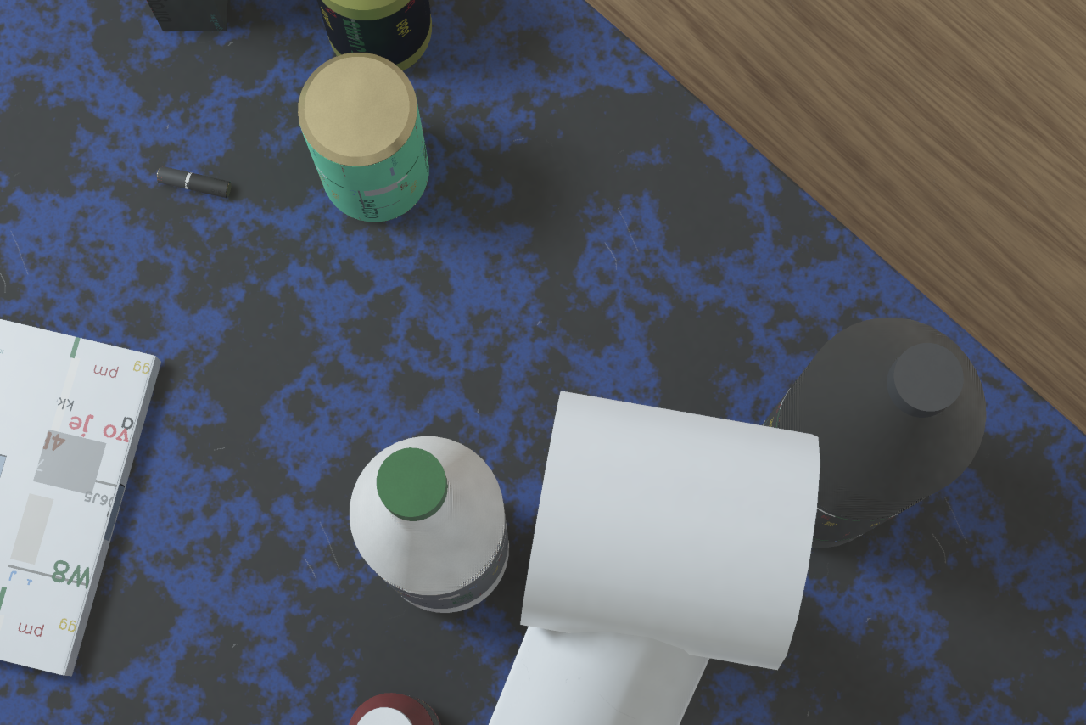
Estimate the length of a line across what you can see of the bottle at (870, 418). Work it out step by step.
Actual span ≈ 8.5 cm
Endpoints: (827, 342), (918, 502)
Apparent span = √((918 − 827)² + (502 − 342)²) = 184 px
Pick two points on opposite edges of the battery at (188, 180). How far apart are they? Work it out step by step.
Actual span ≈ 4.6 cm
Endpoints: (157, 173), (230, 190)
Apparent span = √((230 − 157)² + (190 − 173)²) = 75 px
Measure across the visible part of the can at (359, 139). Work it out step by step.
Actual span ≈ 6.3 cm
Endpoints: (312, 155), (420, 119)
Apparent span = √((420 − 312)² + (155 − 119)²) = 114 px
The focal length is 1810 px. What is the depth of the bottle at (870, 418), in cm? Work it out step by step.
Depth = focal length × actual span / apparent span = 1810 × 8.5 / 184 = 83.6 cm
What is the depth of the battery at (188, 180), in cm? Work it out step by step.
Depth = focal length × actual span / apparent span = 1810 × 4.6 / 75 = 111.0 cm
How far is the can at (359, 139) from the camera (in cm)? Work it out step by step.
Depth = focal length × actual span / apparent span = 1810 × 6.3 / 114 = 100.0 cm
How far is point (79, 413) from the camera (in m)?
1.07
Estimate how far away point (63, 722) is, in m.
1.05
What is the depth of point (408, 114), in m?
1.00
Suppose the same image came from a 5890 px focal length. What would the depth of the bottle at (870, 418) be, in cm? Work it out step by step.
Depth = focal length × actual span / apparent span = 5890 × 8.5 / 184 = 272.1 cm
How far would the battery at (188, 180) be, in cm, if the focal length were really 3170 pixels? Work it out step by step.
Depth = focal length × actual span / apparent span = 3170 × 4.6 / 75 = 194.4 cm
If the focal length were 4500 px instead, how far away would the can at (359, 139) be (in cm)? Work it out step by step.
Depth = focal length × actual span / apparent span = 4500 × 6.3 / 114 = 248.7 cm
